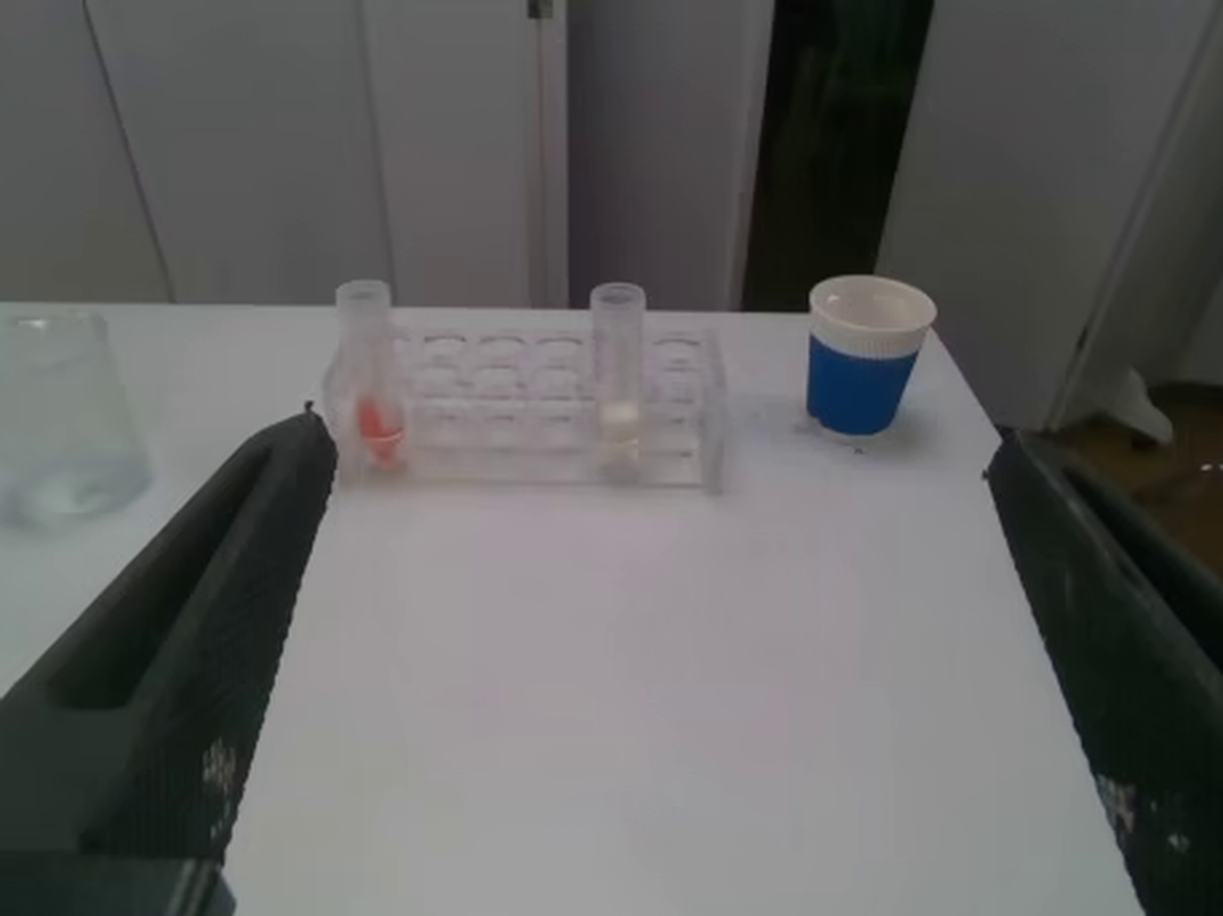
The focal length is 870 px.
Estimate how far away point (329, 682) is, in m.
0.42
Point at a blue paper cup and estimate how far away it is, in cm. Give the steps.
Location: (871, 311)
Opposite edges: (869, 434), (873, 279)
Size in pixels = sqrt((873 - 869)^2 + (434 - 279)^2) = 155 px
True size: about 10.0 cm
Distance from the camera = focal length * true size / size in pixels = 870 * 10.0 / 155 = 56.1 cm
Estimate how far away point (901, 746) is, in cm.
39.2
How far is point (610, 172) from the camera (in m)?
1.34
